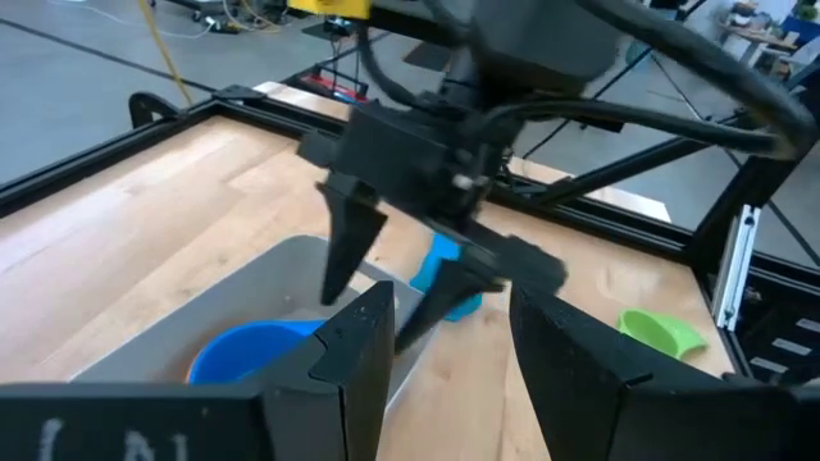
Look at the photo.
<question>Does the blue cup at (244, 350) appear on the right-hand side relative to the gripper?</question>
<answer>No</answer>
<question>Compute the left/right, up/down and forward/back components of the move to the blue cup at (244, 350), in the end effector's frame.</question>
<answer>12.3 centimetres left, 11.0 centimetres down, 13.4 centimetres forward</answer>
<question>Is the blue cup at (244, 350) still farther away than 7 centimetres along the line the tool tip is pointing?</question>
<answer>Yes</answer>
